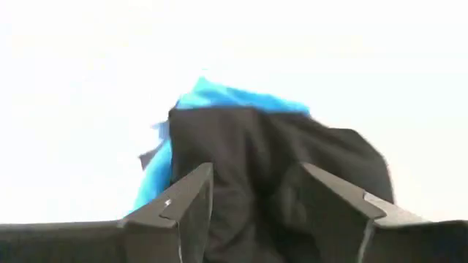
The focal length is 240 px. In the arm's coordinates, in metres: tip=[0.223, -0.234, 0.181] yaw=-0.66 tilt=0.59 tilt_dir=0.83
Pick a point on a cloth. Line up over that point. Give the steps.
Cloth: at (254, 142)
Spot straight below the gripper: (247, 178)
Offset right in the picture ~ 0.004 m
Offset up in the picture ~ 0.026 m
Picture right, in the arm's axes = (cos(yaw), sin(yaw)) = (cos(-0.66), sin(-0.66)) = (0.790, -0.613)
Picture up, in the arm's axes = (-sin(yaw), cos(yaw)) = (0.613, 0.790)
Move = offset right * picture right + offset up * picture up = 0.004 * (0.790, -0.613) + 0.026 * (0.613, 0.790) = (0.019, 0.018) m
Goal = tip + move = (0.223, -0.234) + (0.019, 0.018) = (0.242, -0.216) m
Distance to move = sqrt(0.019**2 + 0.018**2) = 0.026 m
Lined up before moving (within 0.02 m)? 0.026 >= 0.02, so no
